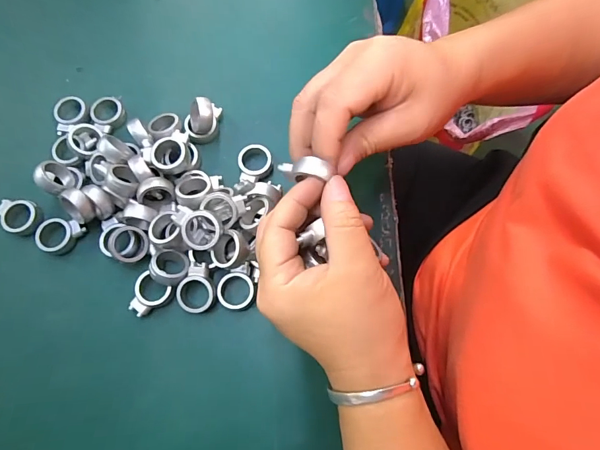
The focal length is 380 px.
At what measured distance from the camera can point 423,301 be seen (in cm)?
35.3

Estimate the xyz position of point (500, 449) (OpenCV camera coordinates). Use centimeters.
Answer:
(8.9, 10.0, 17.4)

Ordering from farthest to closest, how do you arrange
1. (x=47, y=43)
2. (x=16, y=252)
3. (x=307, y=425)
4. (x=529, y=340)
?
(x=47, y=43), (x=16, y=252), (x=307, y=425), (x=529, y=340)

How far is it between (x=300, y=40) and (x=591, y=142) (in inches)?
9.19

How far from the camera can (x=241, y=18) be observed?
34.1 centimetres

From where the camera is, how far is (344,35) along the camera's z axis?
1.108 ft

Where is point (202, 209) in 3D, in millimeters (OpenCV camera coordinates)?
(-66, -10, 250)

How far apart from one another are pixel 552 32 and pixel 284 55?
0.194 m

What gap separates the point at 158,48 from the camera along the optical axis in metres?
0.327

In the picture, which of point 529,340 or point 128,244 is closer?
point 529,340

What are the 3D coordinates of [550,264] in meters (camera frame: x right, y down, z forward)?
(0.123, 0.019, 0.194)

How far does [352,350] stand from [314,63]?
0.246 metres

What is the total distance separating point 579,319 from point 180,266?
0.757 feet

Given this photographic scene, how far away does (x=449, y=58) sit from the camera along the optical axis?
224 millimetres

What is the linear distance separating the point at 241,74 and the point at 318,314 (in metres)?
0.230

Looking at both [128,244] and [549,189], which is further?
[128,244]

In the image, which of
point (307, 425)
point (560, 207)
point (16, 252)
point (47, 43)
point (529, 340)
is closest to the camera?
point (529, 340)

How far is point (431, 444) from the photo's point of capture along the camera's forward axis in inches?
7.55

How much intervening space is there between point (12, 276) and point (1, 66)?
7.52 inches

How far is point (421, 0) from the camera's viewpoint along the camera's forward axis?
635mm

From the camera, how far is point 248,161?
11.65 inches

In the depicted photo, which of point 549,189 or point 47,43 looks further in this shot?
point 47,43

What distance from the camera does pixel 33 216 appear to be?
270mm
